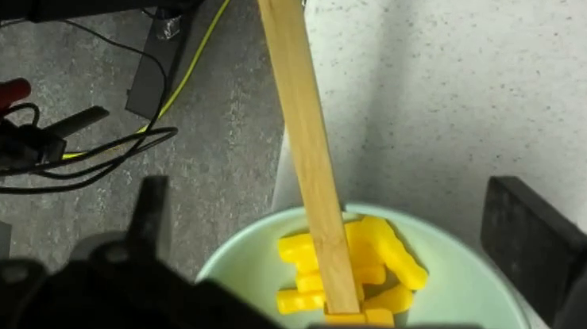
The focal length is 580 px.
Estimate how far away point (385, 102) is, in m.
0.337
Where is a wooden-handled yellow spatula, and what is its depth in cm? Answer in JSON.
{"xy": [305, 123], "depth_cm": 23.9}
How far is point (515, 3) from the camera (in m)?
0.312
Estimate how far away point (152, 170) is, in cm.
129.4
